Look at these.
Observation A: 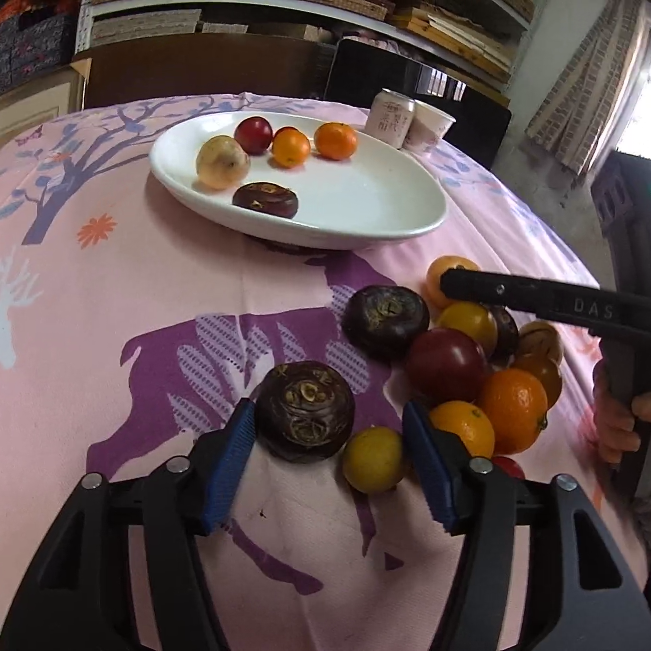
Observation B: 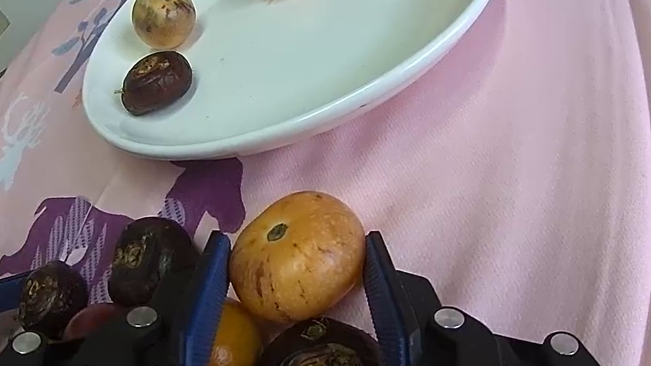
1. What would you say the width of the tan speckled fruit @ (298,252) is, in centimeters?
4.2
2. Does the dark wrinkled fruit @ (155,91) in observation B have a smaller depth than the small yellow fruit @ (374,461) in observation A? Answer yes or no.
no
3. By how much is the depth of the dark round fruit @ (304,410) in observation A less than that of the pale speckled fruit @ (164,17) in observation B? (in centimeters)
12.0
